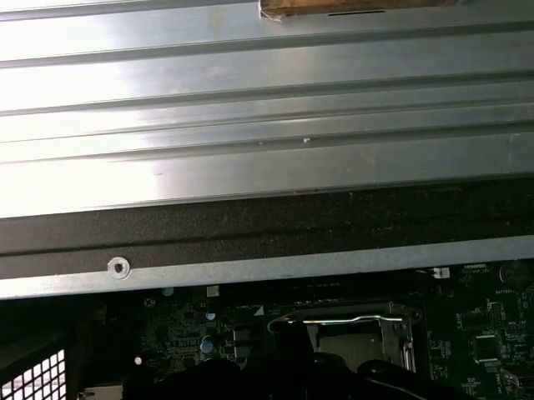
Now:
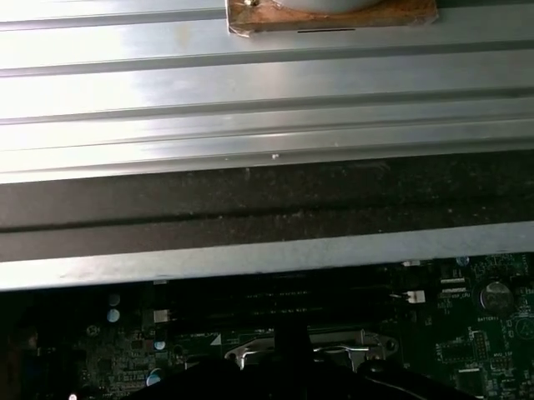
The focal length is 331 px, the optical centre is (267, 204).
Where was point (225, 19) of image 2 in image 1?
[257, 3]
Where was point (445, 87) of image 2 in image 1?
[473, 70]
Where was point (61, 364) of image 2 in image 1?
[123, 332]
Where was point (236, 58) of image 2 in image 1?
[268, 43]
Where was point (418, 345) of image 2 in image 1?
[440, 315]
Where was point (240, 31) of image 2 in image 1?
[272, 15]
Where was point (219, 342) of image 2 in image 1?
[261, 313]
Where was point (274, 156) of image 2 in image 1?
[305, 140]
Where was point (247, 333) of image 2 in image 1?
[286, 305]
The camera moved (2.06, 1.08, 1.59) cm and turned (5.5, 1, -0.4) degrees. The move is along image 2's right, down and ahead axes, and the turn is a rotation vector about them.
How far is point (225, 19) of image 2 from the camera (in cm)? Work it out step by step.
Same point in image 1: (257, 3)
Lens distortion: small
Without the rotation = (257, 3) rotated by (-5.5, -1, 0.4) degrees = (253, 44)
Disparity in x = 253 - 225 = 28 px
Pixels from centre = 253 - 267 = -14 px
Depth = (focal length * move right - pixels from centre * move ahead) / disparity = (331 * 2.06 - (-14) * 1.59) / 28 = (681.86 - (-22.26)) / 28 = 704.12 / 28 = 25.1 cm
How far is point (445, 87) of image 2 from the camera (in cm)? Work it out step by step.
Same point in image 1: (473, 70)
Lens distortion: small
Without the rotation = (473, 70) rotated by (-5.5, -1, 0.4) degrees = (459, 108)
Disparity in y = 108 - 87 = 21 px
Pixels from centre = 108 - 204 = -96 px
Depth = (focal length * move down - pixels from centre * move ahead) / disparity = (331 * 1.08 - (-96) * 1.59) / 21 = (357.48 - (-152.64)) / 21 = 510.12 / 21 = 24.3 cm
